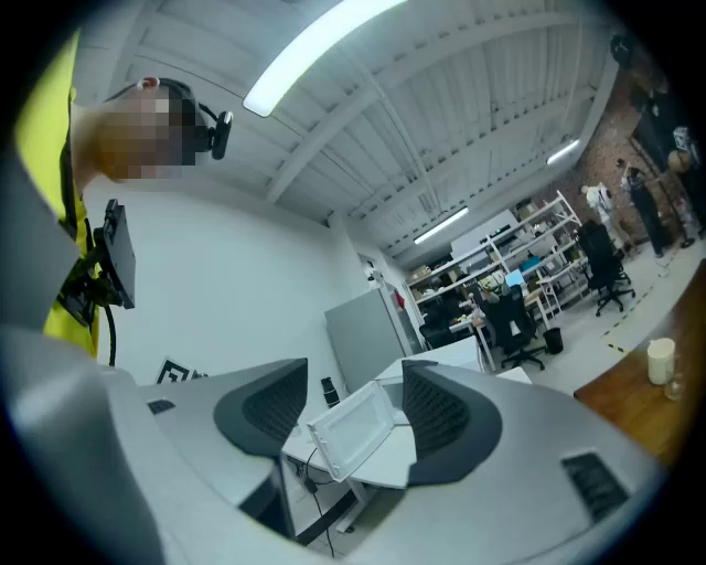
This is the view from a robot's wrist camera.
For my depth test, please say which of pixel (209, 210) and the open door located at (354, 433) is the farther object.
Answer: pixel (209, 210)
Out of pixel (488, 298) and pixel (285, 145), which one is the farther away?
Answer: pixel (488, 298)
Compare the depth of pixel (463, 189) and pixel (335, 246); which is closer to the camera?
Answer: pixel (335, 246)
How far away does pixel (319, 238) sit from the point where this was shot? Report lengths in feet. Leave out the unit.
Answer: 7
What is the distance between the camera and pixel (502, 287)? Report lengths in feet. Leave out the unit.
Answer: 5
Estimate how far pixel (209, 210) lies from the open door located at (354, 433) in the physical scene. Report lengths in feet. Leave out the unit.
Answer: 5
